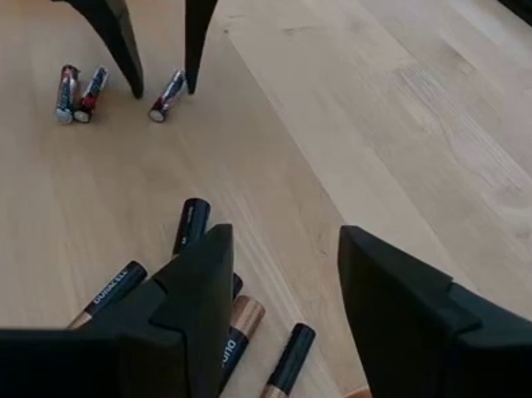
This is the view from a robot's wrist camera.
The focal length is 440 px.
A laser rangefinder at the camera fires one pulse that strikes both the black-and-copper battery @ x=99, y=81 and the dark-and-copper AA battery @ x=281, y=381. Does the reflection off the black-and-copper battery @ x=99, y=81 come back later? Yes.
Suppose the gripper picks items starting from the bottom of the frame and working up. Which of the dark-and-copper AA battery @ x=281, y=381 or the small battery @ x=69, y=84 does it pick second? The small battery.
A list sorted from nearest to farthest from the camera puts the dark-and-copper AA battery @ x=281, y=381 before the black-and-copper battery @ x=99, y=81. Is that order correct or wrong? Correct.
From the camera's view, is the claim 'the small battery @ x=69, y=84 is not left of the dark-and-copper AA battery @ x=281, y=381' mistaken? Yes.
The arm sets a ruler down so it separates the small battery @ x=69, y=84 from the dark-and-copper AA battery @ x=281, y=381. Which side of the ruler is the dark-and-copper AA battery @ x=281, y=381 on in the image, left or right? Right.
